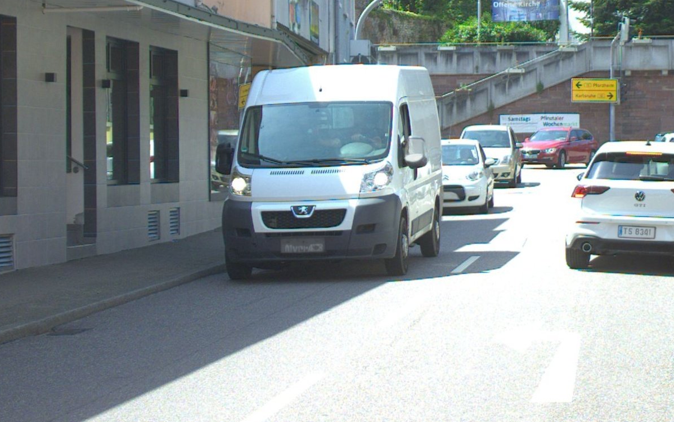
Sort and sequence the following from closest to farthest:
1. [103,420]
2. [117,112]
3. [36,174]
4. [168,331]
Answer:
[103,420] < [168,331] < [36,174] < [117,112]

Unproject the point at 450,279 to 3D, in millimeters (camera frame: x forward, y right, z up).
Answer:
(20931, 1229, -735)

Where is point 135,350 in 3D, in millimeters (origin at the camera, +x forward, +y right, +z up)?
(14694, -1531, -1048)

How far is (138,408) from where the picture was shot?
452 inches

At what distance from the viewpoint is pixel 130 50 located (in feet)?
84.1

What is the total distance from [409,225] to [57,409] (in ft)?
33.6

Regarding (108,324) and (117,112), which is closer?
(108,324)

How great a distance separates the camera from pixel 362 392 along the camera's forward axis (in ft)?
38.6

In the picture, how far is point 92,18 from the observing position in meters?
23.5

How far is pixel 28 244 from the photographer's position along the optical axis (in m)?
21.5

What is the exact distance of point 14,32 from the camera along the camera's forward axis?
21593 mm

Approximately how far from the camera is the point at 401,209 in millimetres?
21542

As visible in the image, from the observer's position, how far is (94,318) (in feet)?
57.0

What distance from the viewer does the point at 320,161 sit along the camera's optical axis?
22.0m

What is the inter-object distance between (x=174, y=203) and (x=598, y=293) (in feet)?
32.4

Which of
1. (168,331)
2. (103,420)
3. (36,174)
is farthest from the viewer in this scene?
(36,174)

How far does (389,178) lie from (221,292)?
269 centimetres

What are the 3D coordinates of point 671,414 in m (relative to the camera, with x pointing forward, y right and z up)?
(10.68, 1.85, -1.12)

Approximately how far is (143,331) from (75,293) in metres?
2.78

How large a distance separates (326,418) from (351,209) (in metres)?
10.8

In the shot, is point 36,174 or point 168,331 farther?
point 36,174

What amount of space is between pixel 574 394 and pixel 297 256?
34.1 ft
